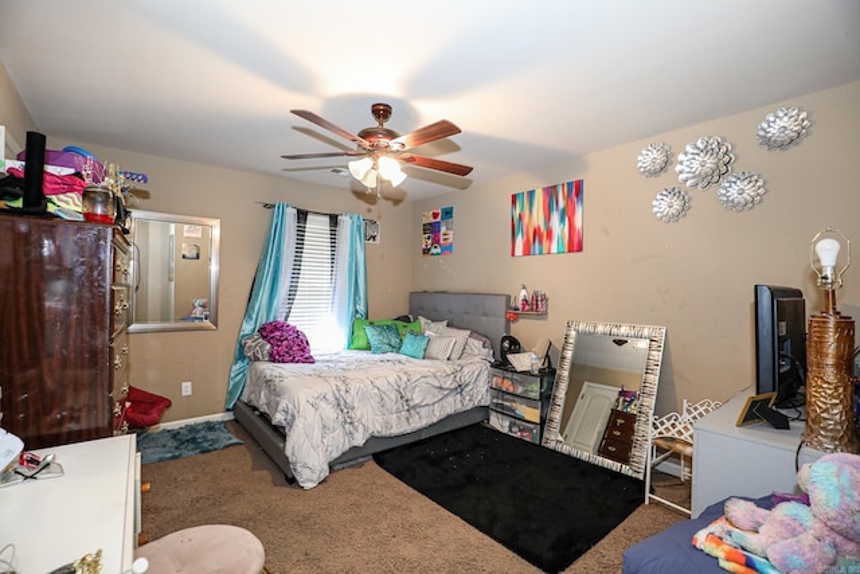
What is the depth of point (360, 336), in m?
4.39
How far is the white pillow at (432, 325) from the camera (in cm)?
442.0
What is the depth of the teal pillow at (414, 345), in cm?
402.0
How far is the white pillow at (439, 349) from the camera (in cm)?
394.9
